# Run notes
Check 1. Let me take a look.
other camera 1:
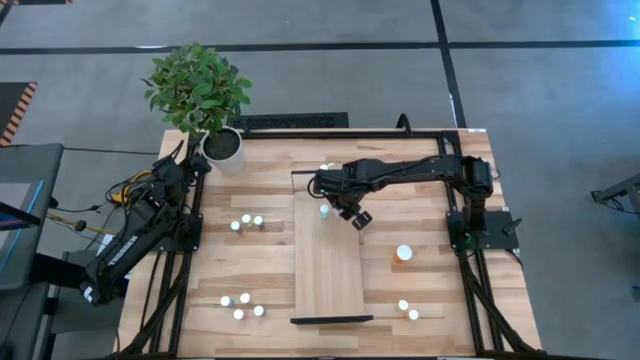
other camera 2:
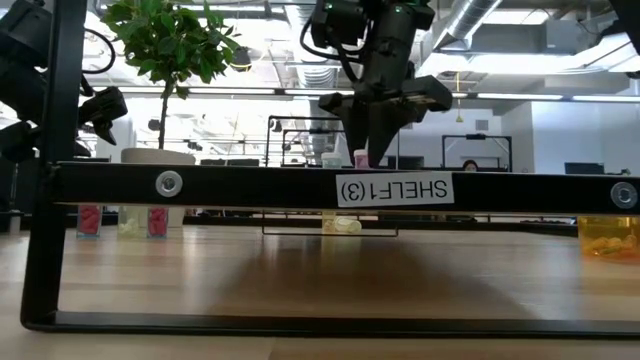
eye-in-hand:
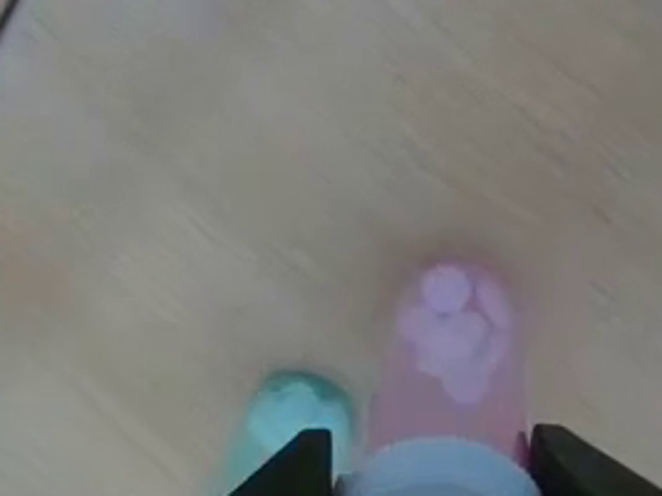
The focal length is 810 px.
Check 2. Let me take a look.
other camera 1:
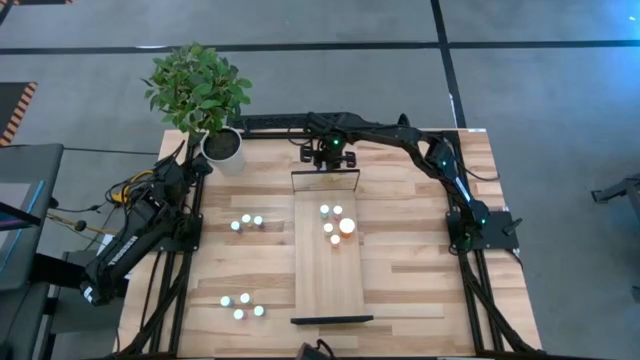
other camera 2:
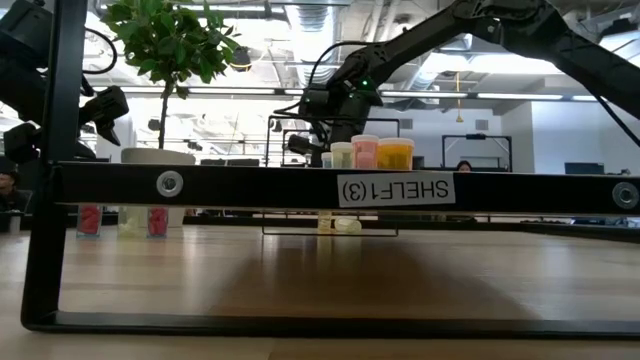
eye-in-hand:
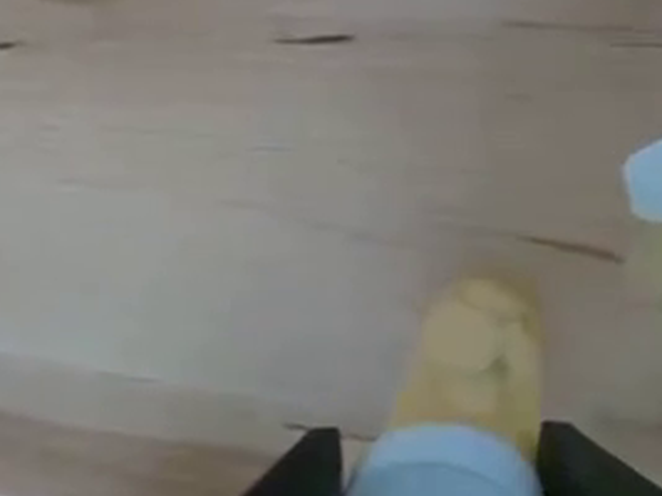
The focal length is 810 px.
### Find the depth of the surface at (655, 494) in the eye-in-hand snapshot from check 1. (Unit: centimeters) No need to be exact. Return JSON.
{"answer_cm": 8}

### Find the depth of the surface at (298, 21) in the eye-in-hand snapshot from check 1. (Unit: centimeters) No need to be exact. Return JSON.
{"answer_cm": 14}

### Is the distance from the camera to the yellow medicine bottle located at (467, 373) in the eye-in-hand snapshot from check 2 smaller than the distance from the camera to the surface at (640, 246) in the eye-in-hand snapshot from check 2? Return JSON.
{"answer": true}

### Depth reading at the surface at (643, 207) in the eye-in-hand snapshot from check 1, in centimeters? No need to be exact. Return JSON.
{"answer_cm": 14}

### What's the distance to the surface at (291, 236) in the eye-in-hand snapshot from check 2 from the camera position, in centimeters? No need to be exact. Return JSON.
{"answer_cm": 16}

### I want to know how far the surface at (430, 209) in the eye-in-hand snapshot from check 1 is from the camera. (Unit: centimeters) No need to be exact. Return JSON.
{"answer_cm": 15}

